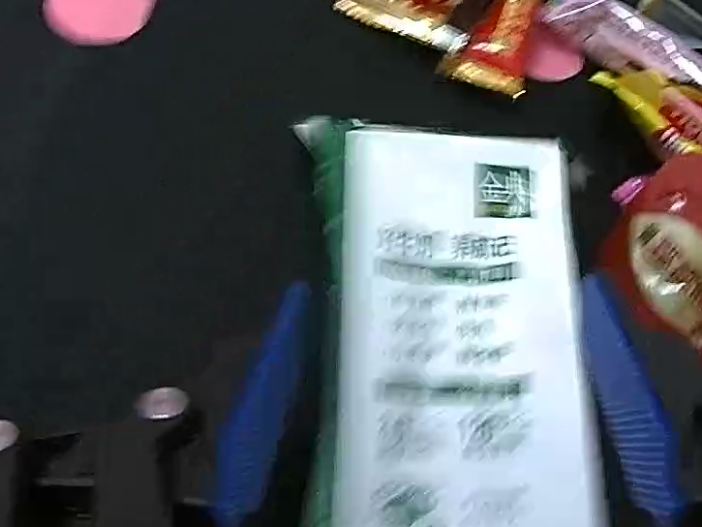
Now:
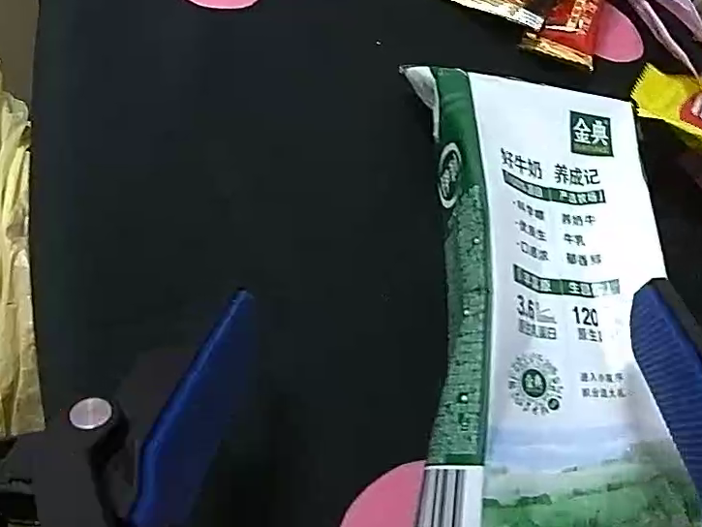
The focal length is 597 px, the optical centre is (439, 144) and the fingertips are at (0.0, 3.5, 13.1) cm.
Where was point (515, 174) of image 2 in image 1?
[394, 258]
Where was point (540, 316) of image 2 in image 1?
[412, 435]
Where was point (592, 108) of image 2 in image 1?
[505, 158]
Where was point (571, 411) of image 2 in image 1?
out of view
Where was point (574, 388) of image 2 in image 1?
[452, 517]
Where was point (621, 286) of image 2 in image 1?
[525, 385]
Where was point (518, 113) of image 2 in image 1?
[408, 177]
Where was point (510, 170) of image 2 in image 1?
[388, 255]
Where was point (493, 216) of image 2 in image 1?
[357, 318]
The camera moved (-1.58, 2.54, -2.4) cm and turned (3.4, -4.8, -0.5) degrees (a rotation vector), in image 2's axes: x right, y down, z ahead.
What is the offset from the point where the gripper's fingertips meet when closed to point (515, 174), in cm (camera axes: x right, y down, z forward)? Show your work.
In image 1: (394, 258)
Lens distortion: small
With the camera's turn undone = (394, 258) rotated by (-3.4, 4.8, 0.5) degrees = (443, 295)
Shift in y = 295 − 174 = 121 px
Pixels from centre = 295 − 144 = 151 px
Depth = (focal length × move down − pixels from centre × move ahead) / shift = (597 × 2.54 − 151 × (-2.4)) / 121 = (1516.38 − (-362.4)) / 121 = 1878.78 / 121 = 15.5 cm
Right of the camera = (x − centre x) × depth / focal length = (515 − 439) × 15.5 / 597 = 2.0 cm
Down from the camera = (y − centre y) × depth / focal length = (174 − 144) × 15.5 / 597 = 0.8 cm
Offset = (right, down, depth) − fingertips = (2.0, 0.8, 15.5) − (0.0, 3.5, 13.1) = (2.0, -2.7, 2.4) cm
Would the fingertips close on that exact spot? no
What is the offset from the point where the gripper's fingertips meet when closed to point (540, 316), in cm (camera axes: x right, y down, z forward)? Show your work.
In image 1: (412, 435)
Lens distortion: too large to triangulate
Estimated depth ≈ 13.5 cm
Right of the camera ≈ 2.4 cm
Down from the camera ≈ 4.0 cm
Offset = (right, down, depth) − fingertips = (2.4, 4.0, 13.5) − (0.0, 3.5, 13.1) = (2.4, 0.5, 0.4) cm
Would the fingertips close on that exact spot? maybe
